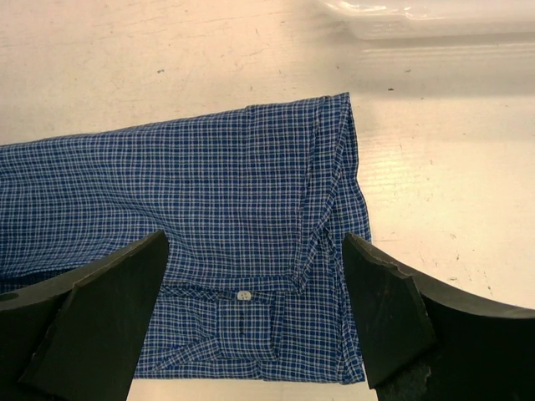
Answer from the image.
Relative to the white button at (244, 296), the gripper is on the right.
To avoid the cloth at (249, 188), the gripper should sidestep right.
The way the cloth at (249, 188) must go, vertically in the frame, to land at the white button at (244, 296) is down.
